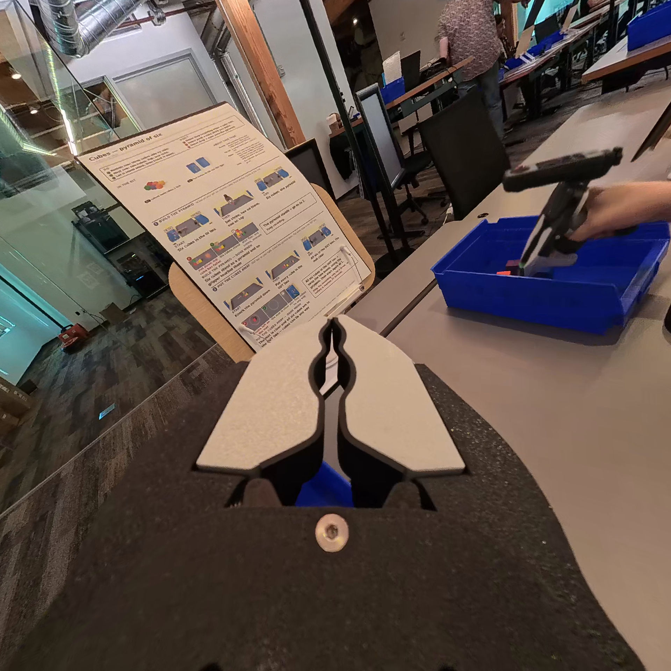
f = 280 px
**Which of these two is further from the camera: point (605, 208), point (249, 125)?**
Point (249, 125) lies farther out.

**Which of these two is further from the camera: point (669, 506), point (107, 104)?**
Point (107, 104) lies farther out.

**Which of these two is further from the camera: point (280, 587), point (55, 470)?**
Point (55, 470) lies farther out.

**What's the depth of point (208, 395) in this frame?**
8.3cm or so.

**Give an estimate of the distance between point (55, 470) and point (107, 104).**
roughly 358.7cm

